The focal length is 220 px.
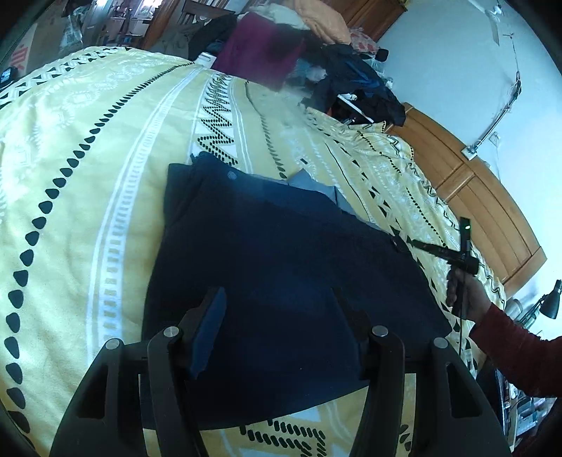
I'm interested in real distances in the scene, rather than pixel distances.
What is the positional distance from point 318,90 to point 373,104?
42.6 centimetres

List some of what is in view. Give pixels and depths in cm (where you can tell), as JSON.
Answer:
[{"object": "yellow bedspread", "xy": [105, 148], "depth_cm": 20.4}, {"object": "dark navy shorts", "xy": [281, 267]}]

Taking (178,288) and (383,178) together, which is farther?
(383,178)

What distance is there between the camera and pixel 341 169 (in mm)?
646

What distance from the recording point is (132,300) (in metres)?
0.139

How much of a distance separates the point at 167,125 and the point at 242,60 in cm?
115.2

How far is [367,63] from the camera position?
1.346m

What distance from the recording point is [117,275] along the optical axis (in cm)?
14.1

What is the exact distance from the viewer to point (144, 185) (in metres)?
0.210

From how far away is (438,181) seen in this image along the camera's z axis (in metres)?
1.075

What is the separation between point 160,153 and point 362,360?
1.039 ft

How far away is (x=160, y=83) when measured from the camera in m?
0.414

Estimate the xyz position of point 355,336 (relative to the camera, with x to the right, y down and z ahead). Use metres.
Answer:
(0.030, 0.037, 0.075)

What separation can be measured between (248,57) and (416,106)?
4.210 feet

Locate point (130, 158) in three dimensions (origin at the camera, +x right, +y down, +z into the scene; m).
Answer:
(-0.187, -0.103, 0.220)

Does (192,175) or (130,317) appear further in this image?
(192,175)

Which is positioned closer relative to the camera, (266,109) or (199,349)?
(199,349)

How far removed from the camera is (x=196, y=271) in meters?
0.167
